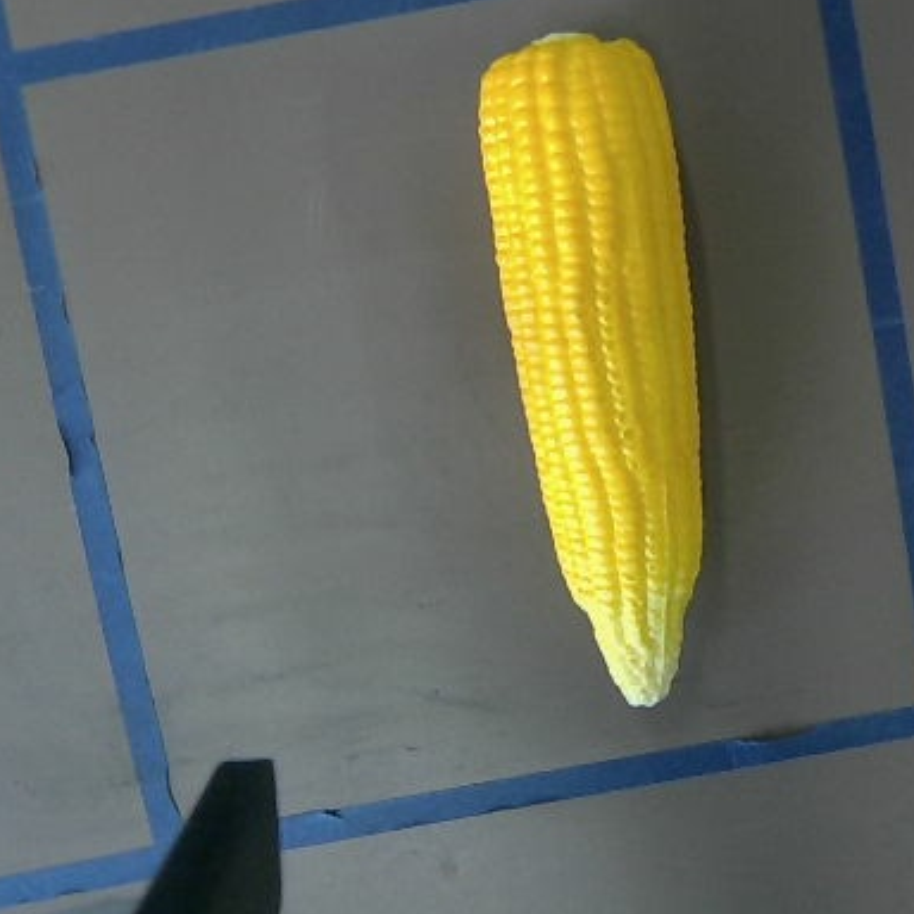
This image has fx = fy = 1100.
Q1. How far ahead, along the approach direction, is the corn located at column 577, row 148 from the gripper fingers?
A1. 12.3 centimetres

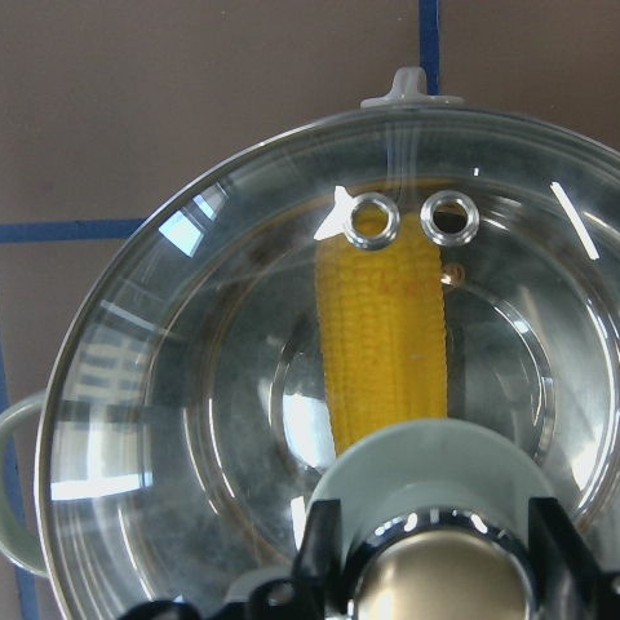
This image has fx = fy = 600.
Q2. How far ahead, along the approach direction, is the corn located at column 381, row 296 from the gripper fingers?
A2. 6.5 centimetres

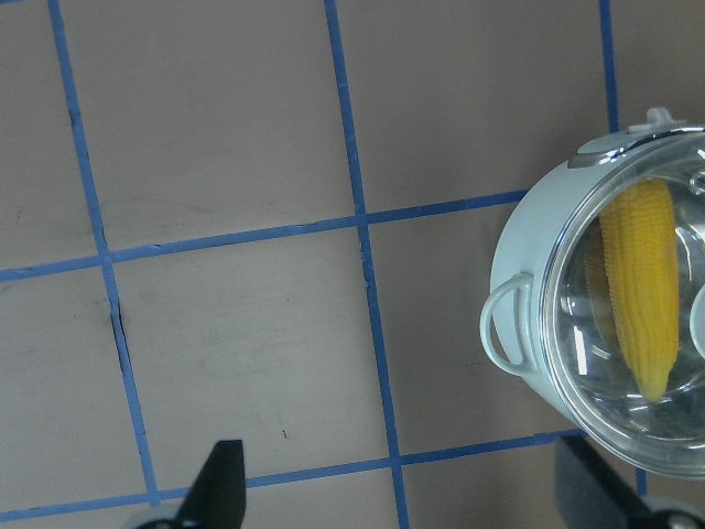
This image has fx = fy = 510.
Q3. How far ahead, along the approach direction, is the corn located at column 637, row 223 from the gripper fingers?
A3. 22.6 centimetres

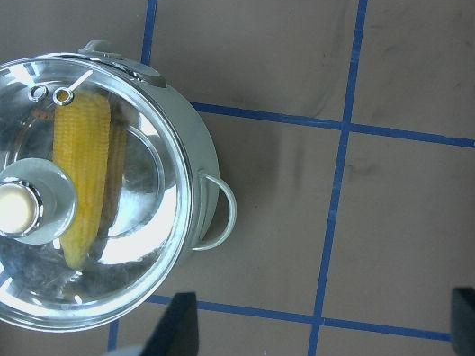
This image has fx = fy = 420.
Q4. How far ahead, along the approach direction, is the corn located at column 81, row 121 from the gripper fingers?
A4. 24.0 centimetres

